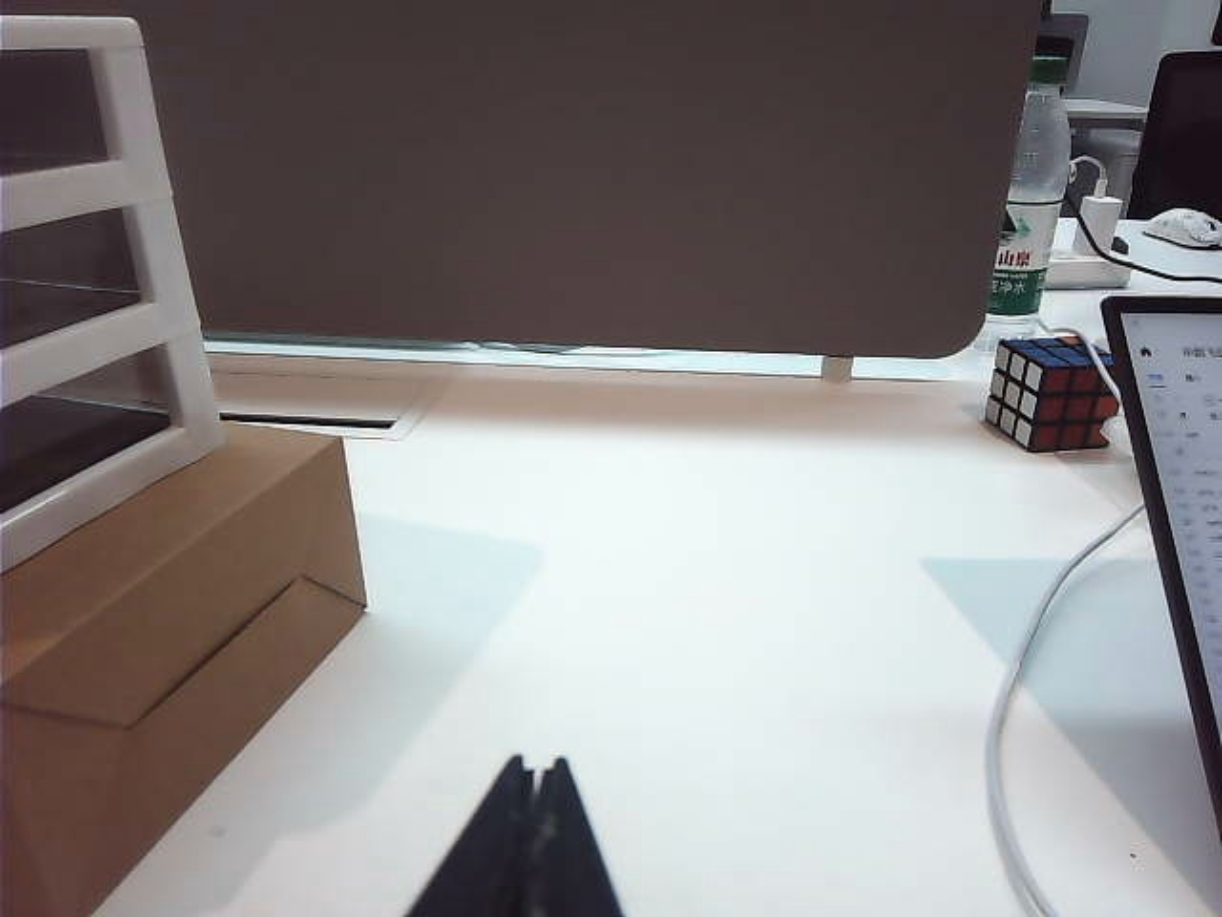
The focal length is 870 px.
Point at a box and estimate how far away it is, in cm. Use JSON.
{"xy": [155, 631], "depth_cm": 28.0}
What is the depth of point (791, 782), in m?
0.318
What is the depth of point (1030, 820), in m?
0.303
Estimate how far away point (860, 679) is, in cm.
37.0
